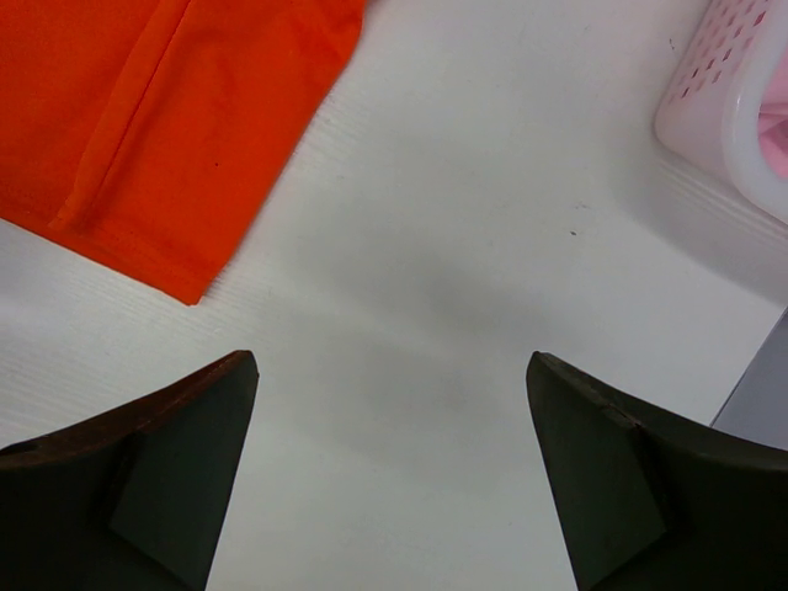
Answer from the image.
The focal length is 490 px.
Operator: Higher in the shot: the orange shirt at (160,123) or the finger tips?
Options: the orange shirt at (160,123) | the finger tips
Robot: the orange shirt at (160,123)
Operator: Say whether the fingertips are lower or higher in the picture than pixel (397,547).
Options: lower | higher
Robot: higher
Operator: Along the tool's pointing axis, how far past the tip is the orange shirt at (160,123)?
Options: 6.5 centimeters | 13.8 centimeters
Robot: 13.8 centimeters
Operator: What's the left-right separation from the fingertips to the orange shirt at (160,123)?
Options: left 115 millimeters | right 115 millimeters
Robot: left 115 millimeters
